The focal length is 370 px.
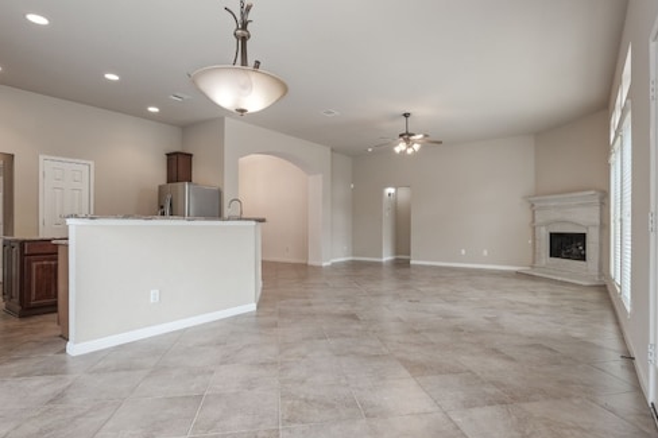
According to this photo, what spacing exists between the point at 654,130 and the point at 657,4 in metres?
0.71

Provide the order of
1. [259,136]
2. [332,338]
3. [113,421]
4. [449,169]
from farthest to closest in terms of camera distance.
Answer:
[449,169] > [259,136] > [332,338] > [113,421]

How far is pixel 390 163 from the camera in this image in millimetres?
10851

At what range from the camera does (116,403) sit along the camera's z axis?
208 cm

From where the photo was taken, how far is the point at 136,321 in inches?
130

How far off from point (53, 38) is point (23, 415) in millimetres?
4028

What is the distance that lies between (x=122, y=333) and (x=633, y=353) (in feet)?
14.3

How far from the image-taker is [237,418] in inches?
76.9

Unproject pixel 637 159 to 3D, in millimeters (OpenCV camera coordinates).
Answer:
(2341, -438, 3041)

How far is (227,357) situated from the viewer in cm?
291

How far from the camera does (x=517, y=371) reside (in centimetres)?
277

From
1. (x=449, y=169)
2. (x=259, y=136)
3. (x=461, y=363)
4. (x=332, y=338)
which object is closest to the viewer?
(x=461, y=363)

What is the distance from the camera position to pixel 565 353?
3.18 m

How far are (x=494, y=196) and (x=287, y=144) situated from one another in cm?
520

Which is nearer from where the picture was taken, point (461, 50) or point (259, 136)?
point (461, 50)

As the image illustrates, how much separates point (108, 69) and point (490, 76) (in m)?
5.22

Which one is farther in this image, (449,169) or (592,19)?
(449,169)

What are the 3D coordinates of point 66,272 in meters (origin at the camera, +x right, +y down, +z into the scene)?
(-2.45, 0.51, 3.22)

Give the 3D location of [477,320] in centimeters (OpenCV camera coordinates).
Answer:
(169, 117, 428)

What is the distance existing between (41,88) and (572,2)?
684 cm

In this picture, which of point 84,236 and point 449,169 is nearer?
point 84,236

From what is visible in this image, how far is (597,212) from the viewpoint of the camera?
7.15 metres

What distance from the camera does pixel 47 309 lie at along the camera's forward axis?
13.9 ft
